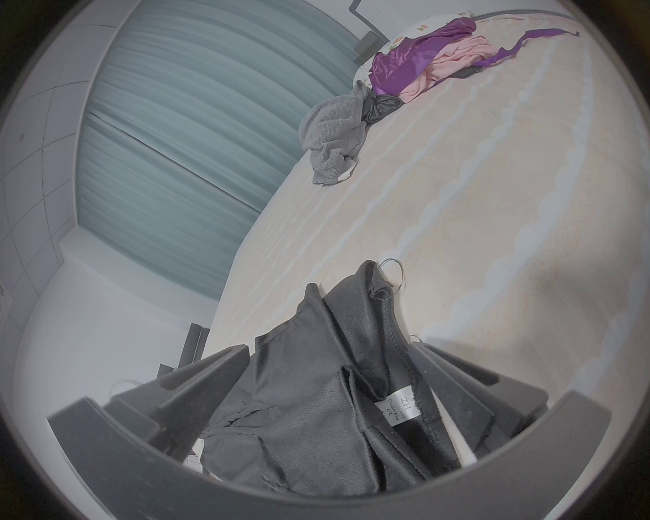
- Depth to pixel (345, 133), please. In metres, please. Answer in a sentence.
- The range from the camera to pixel (345, 133) is 0.313m.
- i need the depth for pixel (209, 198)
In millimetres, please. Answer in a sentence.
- The depth of pixel (209, 198) is 1419mm.
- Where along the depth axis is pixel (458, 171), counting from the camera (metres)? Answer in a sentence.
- In camera coordinates, pixel (458, 171) has a depth of 0.122m.
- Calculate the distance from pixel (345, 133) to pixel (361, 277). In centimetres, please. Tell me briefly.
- Straight-line distance, pixel (345, 133) to pixel (361, 277): 32.5cm.
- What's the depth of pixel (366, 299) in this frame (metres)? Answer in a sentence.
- Pixel (366, 299) lies at roughly 0.130m from the camera.
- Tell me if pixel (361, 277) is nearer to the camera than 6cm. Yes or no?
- no
